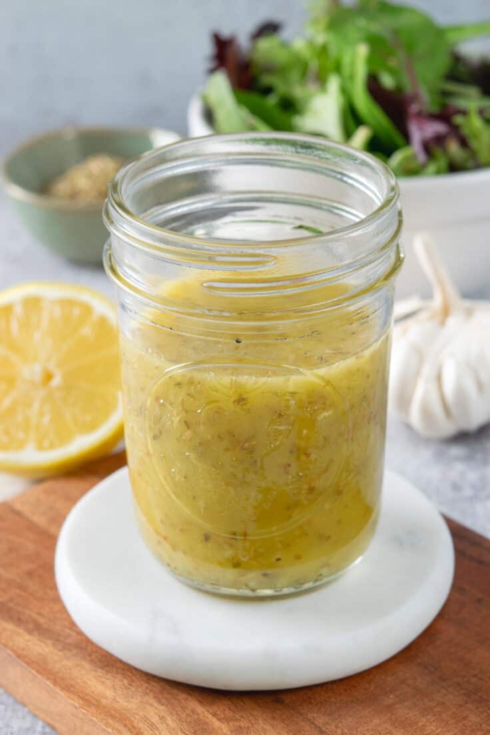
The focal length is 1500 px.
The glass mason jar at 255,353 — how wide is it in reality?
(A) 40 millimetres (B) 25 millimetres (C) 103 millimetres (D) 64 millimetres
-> D
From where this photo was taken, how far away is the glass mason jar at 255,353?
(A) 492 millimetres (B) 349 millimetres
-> B
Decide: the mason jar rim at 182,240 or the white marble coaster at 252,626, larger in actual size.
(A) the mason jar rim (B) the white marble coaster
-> B
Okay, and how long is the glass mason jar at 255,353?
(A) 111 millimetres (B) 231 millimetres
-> A
